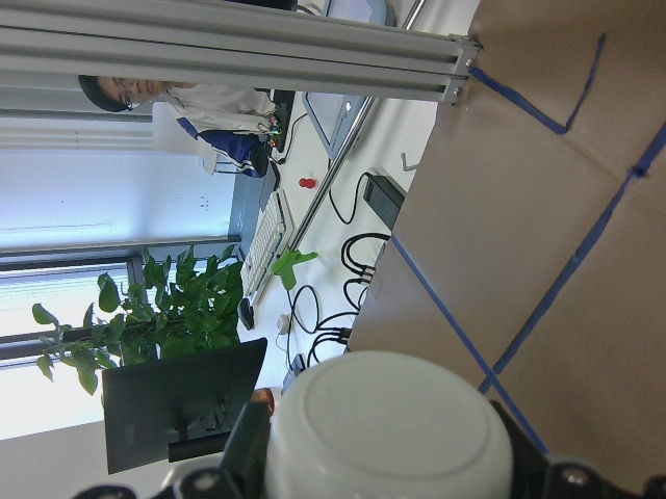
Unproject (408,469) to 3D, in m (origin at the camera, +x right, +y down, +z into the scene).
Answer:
(0.016, 0.047, 0.103)

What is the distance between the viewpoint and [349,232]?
3.072 ft

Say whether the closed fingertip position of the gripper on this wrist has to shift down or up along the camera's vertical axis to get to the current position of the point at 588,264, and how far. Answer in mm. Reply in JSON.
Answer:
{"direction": "up", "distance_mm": 45}

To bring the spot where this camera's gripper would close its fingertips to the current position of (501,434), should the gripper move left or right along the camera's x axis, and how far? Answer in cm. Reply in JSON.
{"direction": "right", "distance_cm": 2.8}

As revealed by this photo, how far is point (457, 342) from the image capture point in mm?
567

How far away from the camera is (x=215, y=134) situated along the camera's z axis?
1.600 m

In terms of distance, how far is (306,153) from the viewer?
1080mm

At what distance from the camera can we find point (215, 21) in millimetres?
381

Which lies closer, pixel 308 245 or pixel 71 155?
pixel 308 245

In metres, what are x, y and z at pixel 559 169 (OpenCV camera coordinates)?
(0.199, -0.071, 0.429)

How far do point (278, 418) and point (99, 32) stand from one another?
34.6 cm

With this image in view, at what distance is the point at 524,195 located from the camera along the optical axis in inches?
18.31

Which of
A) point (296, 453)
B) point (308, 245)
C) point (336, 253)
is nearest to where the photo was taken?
point (296, 453)

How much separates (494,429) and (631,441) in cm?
35.3

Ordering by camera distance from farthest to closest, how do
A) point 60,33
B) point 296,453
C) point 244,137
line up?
point 244,137 → point 60,33 → point 296,453

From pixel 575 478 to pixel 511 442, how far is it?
0.019 meters

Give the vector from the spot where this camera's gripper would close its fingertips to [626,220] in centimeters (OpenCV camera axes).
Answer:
(21.6, -8.0, 21.7)

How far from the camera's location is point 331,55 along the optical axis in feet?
1.422

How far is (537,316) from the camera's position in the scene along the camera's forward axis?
0.461m

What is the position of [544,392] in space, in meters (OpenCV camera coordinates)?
(0.199, 0.136, 0.459)

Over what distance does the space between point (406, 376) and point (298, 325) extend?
3.594 feet

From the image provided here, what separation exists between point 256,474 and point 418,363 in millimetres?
52

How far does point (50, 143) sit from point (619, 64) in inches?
138.61

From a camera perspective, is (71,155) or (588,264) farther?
(71,155)

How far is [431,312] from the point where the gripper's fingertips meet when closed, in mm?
462

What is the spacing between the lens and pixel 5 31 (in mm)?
330

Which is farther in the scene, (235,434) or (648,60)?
(648,60)
